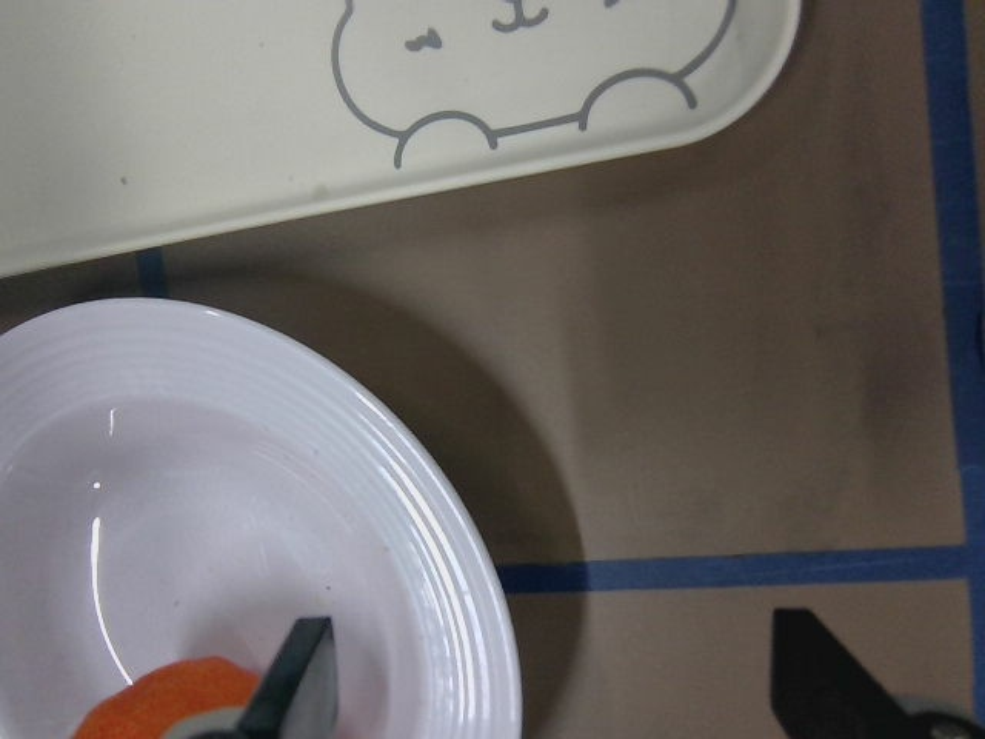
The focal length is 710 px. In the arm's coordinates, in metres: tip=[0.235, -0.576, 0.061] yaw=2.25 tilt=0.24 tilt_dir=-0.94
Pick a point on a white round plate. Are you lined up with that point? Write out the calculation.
White round plate: at (210, 488)
Going straight down, the gripper lands at: (583, 544)
Offset right in the image ≈ -0.125 m
Offset up in the image ≈ 0.014 m
Image right, in the arm's axes = (cos(yaw), sin(yaw)) = (cos(2.25), sin(2.25)) = (-0.628, 0.778)
Image up, in the arm's axes = (-sin(yaw), cos(yaw)) = (-0.778, -0.628)
Move = offset right · image right + offset up · image up = -0.125 · (-0.628, 0.778) + 0.014 · (-0.778, -0.628) = (0.068, -0.106) m
New position = tip + move = (0.235, -0.576) + (0.068, -0.106) = (0.303, -0.682) m
Length of the move = √(0.068² + (-0.106)²) = 0.126 m
Lined up (within 0.02 m)? 0.126 ≥ 0.02, so no
